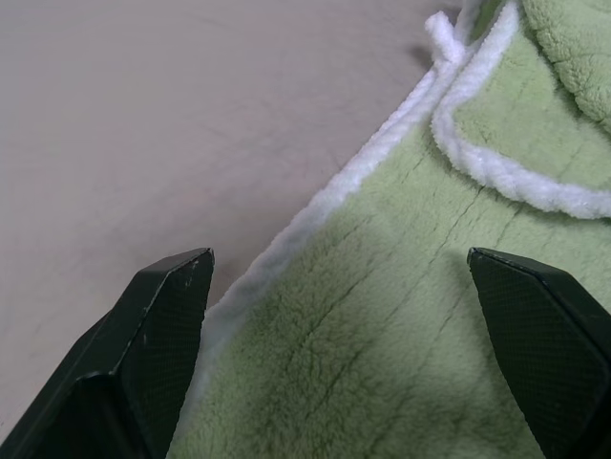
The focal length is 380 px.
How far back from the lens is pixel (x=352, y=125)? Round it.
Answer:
The depth is 16 cm.
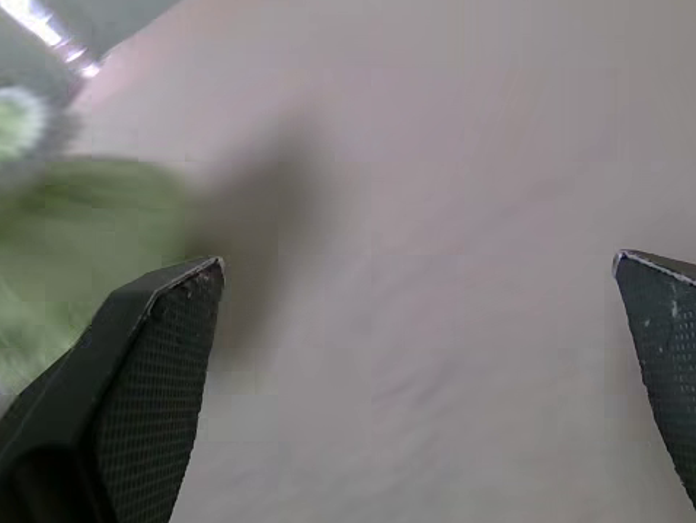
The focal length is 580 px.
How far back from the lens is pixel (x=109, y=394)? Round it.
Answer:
The depth is 6 cm.
